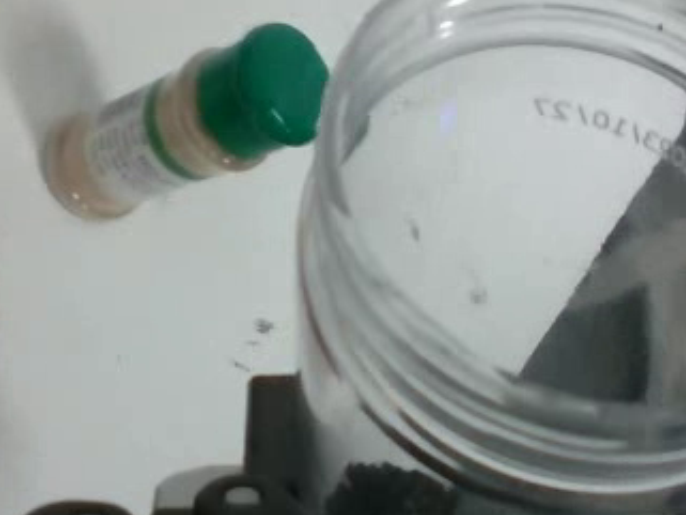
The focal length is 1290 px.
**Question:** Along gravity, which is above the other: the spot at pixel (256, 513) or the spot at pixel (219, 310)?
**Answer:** the spot at pixel (256, 513)

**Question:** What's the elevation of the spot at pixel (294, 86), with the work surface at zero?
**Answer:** 10.2 centimeters

